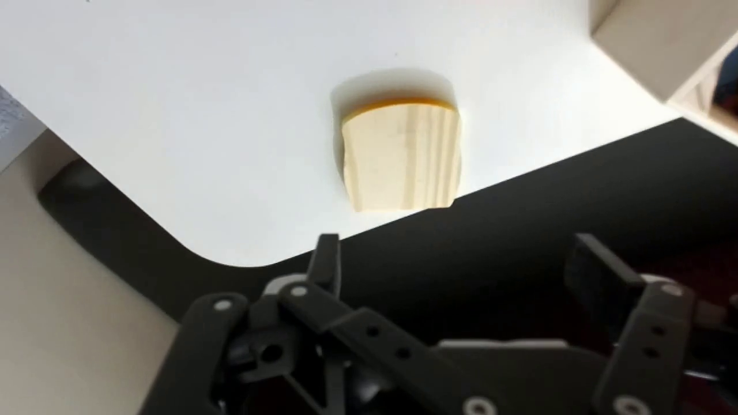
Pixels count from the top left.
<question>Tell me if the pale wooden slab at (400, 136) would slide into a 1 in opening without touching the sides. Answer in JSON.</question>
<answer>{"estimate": false}</answer>
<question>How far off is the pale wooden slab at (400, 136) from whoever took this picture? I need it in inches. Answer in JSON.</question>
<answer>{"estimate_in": 8.7}</answer>
